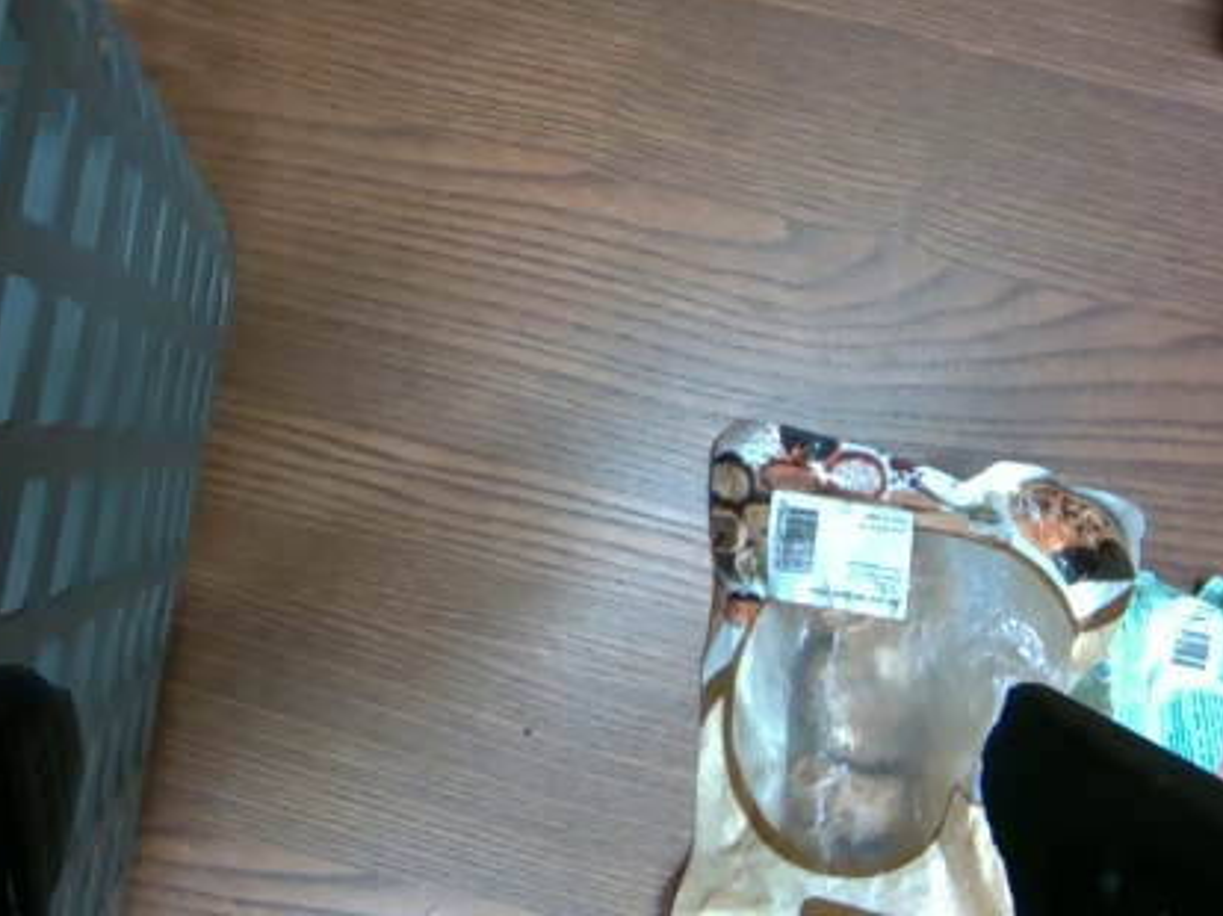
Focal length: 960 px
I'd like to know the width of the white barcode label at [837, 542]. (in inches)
1.9in.
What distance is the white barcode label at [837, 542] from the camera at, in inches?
13.4in.
